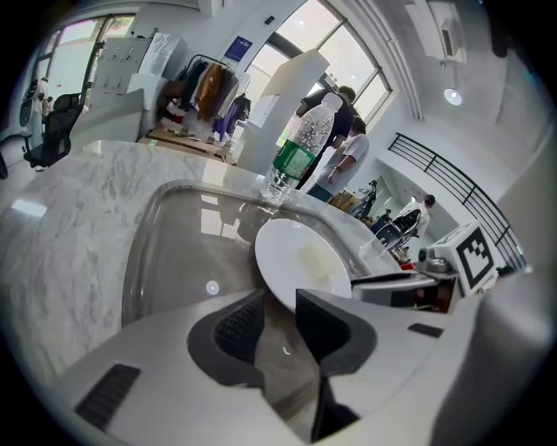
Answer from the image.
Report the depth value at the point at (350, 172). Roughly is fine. 1196 millimeters
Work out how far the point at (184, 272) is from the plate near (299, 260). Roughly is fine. 123 millimeters
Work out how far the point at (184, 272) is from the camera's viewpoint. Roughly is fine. 90 millimeters
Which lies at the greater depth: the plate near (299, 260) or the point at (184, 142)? The point at (184, 142)
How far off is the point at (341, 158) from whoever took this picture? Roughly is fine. 1183 millimeters
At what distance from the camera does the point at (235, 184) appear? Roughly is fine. 237 millimeters
